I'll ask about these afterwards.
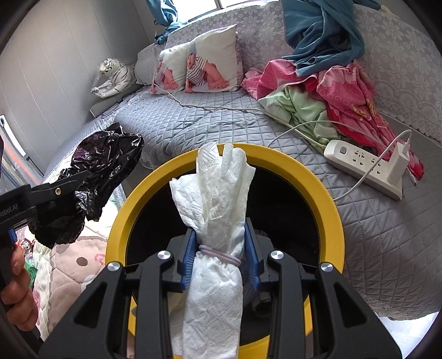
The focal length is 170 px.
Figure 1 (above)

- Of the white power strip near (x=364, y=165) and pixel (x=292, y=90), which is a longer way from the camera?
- pixel (x=292, y=90)
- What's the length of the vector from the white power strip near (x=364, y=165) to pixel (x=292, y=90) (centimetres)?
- about 26.8 centimetres
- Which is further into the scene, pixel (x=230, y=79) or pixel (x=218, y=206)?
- pixel (x=230, y=79)
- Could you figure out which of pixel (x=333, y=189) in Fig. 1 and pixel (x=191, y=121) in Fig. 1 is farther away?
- pixel (x=191, y=121) in Fig. 1
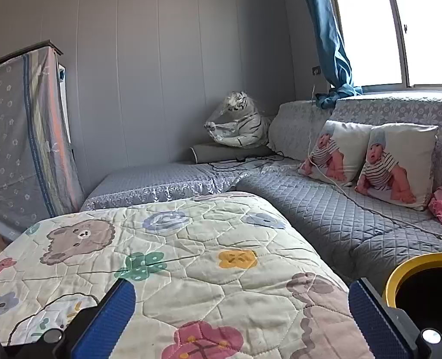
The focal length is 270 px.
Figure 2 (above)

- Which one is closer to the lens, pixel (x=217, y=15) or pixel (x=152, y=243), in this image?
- pixel (x=152, y=243)
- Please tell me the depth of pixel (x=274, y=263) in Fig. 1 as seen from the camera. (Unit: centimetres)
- about 7.4 centimetres
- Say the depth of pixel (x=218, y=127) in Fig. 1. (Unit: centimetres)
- about 47.1 centimetres
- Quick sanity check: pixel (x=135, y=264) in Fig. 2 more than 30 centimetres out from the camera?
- yes
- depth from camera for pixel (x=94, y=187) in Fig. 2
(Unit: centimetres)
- about 229.6 centimetres
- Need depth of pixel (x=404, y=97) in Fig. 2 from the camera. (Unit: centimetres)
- about 110.5 centimetres
